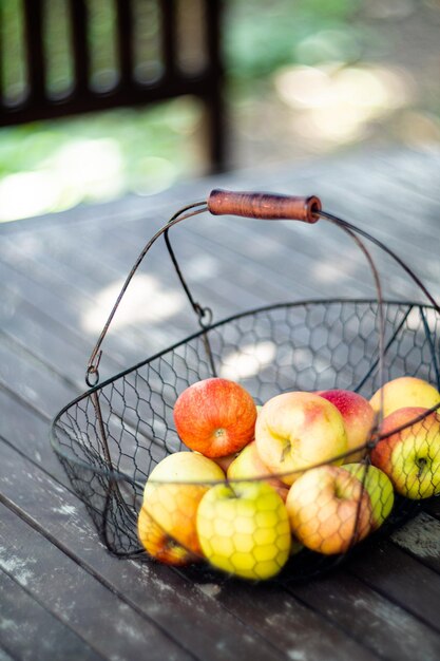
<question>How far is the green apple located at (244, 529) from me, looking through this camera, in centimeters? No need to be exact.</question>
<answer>100</answer>
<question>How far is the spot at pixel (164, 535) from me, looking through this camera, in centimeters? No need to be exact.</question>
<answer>105</answer>
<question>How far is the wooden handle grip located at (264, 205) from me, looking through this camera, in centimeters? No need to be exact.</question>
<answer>105</answer>
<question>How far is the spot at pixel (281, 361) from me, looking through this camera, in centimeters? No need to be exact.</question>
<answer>145</answer>
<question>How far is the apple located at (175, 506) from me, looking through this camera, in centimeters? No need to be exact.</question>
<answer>103</answer>
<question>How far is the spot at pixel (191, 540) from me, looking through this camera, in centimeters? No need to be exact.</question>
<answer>104</answer>
